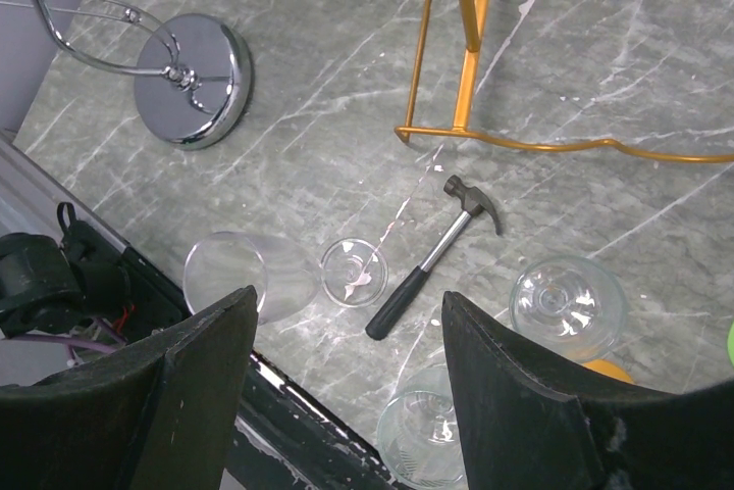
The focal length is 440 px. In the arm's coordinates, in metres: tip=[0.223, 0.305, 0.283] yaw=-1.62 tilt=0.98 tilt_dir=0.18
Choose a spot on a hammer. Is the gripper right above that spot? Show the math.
Hammer: at (474, 199)
Where the gripper would land: (456, 283)
Error right in the image ≈ 0.018 m
Error up in the image ≈ 0.073 m
Image right, in the arm's axes = (cos(yaw), sin(yaw)) = (cos(-1.62), sin(-1.62)) = (-0.049, -0.999)
Image up, in the arm's axes = (-sin(yaw), cos(yaw)) = (0.999, -0.049)
Move = error right · image right + error up · image up = 0.018 · (-0.049, -0.999) + 0.073 · (0.999, -0.049) = (0.072, -0.022) m
Goal = tip + move = (0.223, 0.305) + (0.072, -0.022) = (0.295, 0.283) m
Distance to move = √(0.072² + (-0.022)²) = 0.075 m
Lined up (within 0.02 m)? 0.075 ≥ 0.02, so no
